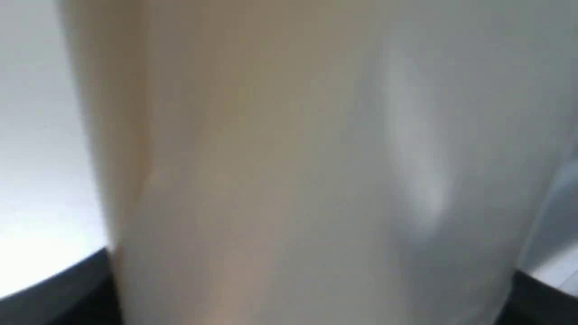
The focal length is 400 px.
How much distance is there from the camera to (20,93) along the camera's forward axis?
218 mm

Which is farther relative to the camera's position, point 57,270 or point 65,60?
point 57,270

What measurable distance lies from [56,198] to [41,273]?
0.244 feet

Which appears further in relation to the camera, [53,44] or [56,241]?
[56,241]

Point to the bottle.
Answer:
(293, 171)

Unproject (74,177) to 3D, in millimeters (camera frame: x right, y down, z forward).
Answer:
(-151, 18, 286)

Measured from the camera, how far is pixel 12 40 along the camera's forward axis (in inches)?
7.84

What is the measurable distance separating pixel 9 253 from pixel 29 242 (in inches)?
0.53

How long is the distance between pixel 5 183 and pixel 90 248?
0.419ft

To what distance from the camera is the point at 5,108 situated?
0.215m

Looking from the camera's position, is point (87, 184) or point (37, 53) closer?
point (37, 53)

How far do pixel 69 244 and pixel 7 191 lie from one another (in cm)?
9.1

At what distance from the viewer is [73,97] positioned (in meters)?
0.248

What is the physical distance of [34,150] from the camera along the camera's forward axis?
24.5 cm

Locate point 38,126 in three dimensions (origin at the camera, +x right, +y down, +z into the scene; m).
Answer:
(-0.148, -0.015, 0.238)

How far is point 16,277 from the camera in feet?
0.958

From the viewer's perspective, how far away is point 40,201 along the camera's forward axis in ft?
0.892

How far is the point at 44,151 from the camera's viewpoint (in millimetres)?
252
